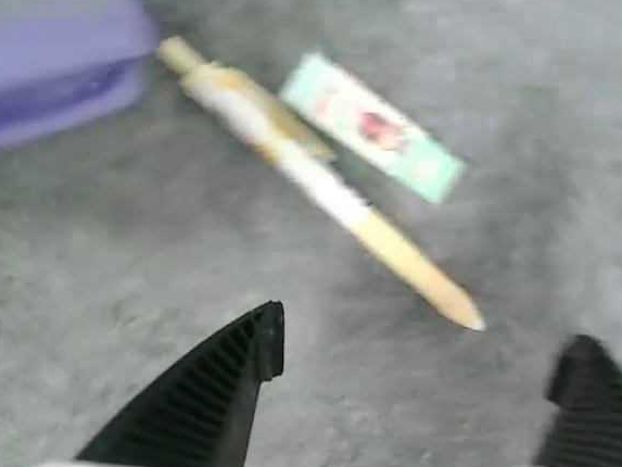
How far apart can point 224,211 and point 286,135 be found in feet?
0.109

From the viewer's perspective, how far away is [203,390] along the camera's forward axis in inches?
3.84

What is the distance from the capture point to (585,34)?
172 mm

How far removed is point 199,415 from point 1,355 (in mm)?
109

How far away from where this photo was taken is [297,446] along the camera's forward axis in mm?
190

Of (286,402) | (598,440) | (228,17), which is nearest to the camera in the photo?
(598,440)

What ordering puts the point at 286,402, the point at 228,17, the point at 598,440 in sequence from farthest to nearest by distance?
the point at 286,402 > the point at 228,17 > the point at 598,440

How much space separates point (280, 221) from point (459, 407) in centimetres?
10.9

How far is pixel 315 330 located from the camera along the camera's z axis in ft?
0.591

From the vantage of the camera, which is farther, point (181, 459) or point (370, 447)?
point (370, 447)

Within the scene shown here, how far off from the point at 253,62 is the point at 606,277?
0.161 meters

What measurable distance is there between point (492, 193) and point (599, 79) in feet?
0.185

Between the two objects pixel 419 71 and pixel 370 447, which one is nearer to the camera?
pixel 419 71

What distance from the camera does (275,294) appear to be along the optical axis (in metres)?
0.174

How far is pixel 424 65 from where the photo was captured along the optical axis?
16.5 cm

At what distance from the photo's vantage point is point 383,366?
0.188 meters

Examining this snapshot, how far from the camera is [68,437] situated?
0.174 meters

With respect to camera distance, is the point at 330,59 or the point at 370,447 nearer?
the point at 330,59

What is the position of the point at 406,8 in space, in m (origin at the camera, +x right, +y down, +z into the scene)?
(0.031, -0.073, 0.160)

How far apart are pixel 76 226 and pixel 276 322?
79 mm

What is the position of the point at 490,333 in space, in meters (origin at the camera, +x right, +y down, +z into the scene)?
(0.072, 0.040, 0.193)

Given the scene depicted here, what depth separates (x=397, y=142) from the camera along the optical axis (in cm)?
16.7

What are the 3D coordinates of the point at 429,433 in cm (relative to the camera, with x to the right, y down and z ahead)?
(4.9, 8.2, 19.9)
